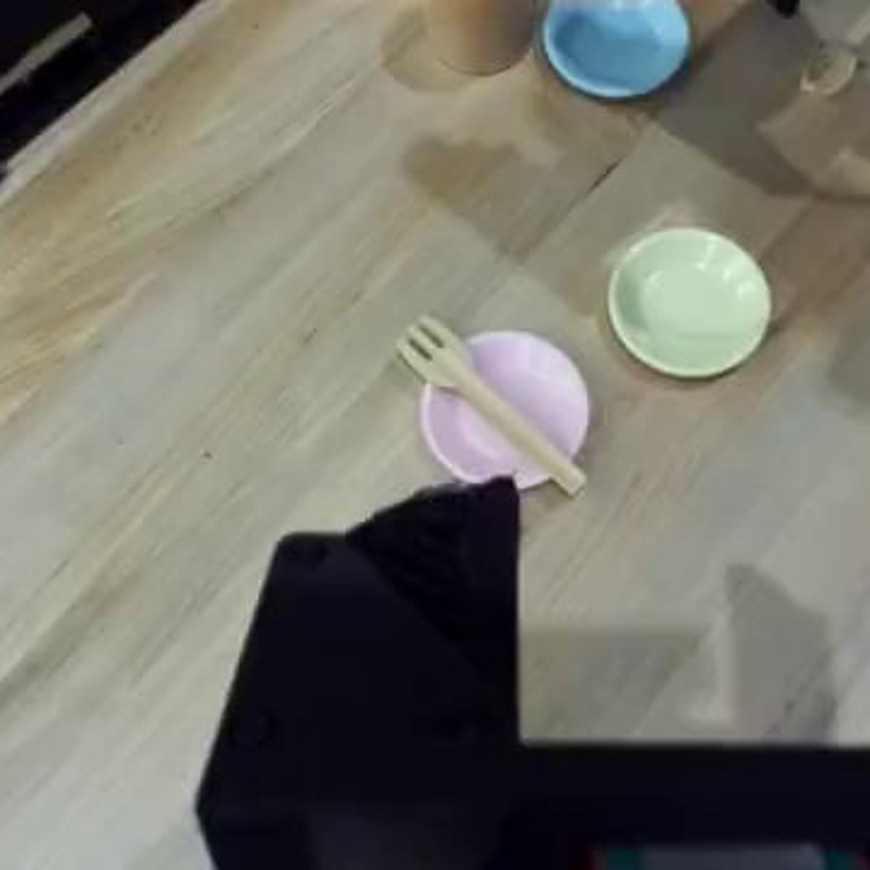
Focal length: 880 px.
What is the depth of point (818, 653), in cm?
39.4
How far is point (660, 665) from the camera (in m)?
0.392
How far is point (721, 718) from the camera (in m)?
0.386
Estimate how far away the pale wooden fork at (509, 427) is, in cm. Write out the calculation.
Actual size ~ 11.3 cm
Edge pixels: (410, 328), (576, 494)
Size in pixels = sqrt((576 - 410)**2 + (494 - 328)**2) = 235 px
Depth = focal length * actual size / size in pixels = 880 * 11.3 / 235 = 42.3 cm
